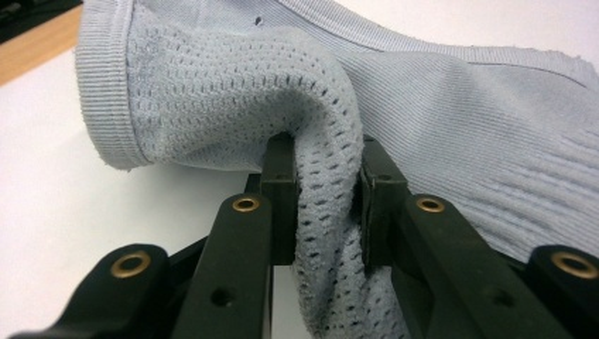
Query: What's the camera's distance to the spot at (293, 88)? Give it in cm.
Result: The camera is 9.1 centimetres from the spot at (293, 88).
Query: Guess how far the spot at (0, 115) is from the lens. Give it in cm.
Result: About 21.3 centimetres.
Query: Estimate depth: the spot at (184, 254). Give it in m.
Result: 0.073 metres from the camera.
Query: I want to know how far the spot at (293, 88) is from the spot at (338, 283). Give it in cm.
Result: They're about 5.8 centimetres apart.
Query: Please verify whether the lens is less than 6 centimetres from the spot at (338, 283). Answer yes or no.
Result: No.
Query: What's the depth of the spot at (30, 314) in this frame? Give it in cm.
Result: I'd estimate 14.3 centimetres.
